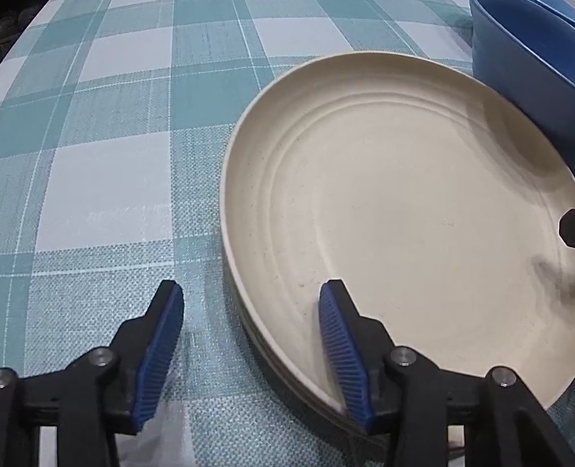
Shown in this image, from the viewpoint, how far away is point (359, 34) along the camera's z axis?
0.279m

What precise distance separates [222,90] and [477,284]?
0.192m

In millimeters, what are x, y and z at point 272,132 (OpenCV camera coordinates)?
(-6, -46, 157)

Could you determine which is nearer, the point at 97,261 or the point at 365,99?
the point at 97,261

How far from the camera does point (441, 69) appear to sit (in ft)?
0.586

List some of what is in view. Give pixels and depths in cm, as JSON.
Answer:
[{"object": "table", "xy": [116, 114], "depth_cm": 20.0}]

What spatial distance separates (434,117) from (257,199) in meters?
0.120

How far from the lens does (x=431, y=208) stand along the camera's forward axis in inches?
6.52

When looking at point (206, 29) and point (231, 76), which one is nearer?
point (231, 76)

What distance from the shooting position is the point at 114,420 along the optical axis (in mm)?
63

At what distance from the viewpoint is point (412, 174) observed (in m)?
0.172

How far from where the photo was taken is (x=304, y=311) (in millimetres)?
131

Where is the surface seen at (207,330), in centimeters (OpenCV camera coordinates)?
(-3.3, 4.1, 14.2)

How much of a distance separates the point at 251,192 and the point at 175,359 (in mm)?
76

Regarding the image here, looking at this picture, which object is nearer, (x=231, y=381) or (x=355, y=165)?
(x=231, y=381)

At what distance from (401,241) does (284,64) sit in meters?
0.163

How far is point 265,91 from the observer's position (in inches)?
5.90

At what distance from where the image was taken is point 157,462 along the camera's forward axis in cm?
11.1
